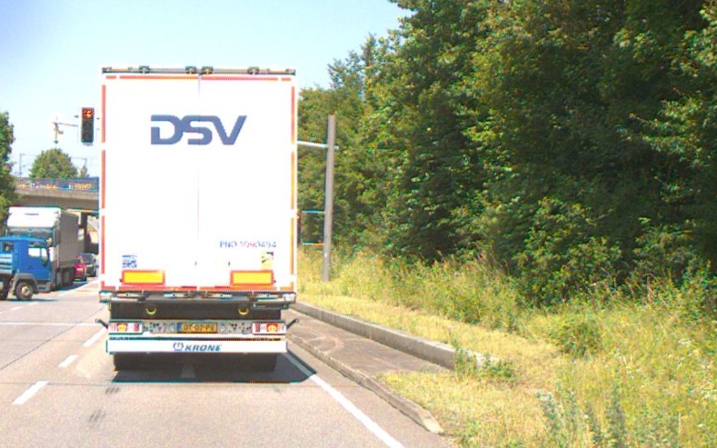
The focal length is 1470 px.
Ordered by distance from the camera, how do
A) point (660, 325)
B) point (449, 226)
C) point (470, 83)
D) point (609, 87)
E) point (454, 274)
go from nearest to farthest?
point (660, 325), point (609, 87), point (454, 274), point (470, 83), point (449, 226)

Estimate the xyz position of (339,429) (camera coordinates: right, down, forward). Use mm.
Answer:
(-176, 1827, 13711)

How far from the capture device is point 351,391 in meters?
17.8

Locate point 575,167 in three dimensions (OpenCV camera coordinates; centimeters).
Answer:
(403, -100, 2799)

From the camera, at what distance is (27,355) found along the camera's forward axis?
23897 millimetres

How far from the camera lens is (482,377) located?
61.2ft

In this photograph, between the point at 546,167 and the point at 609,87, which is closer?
the point at 609,87

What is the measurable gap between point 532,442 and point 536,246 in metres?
13.7

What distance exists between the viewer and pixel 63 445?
1202 centimetres

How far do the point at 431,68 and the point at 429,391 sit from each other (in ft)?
67.2

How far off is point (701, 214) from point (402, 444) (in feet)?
36.6

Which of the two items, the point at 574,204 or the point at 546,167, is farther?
the point at 546,167

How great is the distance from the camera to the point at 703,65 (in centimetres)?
2078

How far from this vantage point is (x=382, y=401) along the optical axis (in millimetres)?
16599

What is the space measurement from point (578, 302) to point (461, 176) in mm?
12576

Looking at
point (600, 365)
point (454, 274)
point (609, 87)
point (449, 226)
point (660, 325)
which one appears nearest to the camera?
point (600, 365)

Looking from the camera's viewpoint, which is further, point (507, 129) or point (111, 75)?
point (507, 129)

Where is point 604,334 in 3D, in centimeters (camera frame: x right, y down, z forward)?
(338, 146, 2059)

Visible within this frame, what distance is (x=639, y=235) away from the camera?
23.8 metres

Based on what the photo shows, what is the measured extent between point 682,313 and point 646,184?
521 cm

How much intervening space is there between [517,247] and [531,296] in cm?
268

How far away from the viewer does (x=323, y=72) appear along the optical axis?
6711 cm

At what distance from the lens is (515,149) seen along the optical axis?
3079 cm
